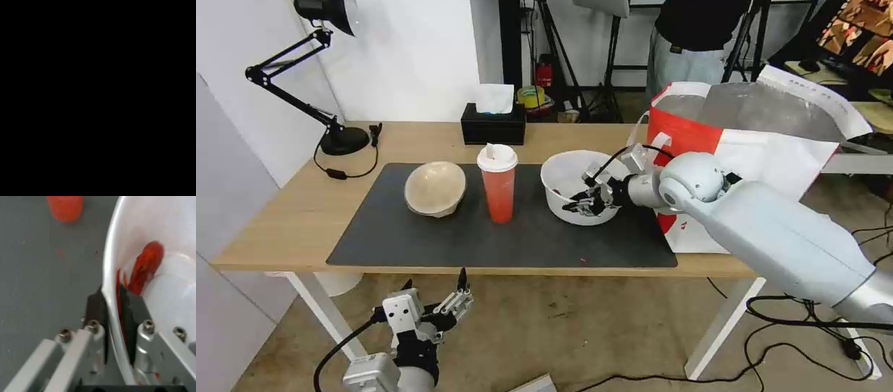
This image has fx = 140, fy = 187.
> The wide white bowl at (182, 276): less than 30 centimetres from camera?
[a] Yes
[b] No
[a]
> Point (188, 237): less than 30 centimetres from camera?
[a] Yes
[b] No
[a]
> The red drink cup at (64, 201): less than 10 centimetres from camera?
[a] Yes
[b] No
[b]
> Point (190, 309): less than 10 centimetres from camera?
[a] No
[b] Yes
[a]
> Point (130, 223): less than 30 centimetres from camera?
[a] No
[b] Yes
[b]
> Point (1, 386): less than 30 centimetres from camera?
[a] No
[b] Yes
[b]
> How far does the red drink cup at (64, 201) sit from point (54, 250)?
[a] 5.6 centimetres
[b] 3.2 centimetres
[a]
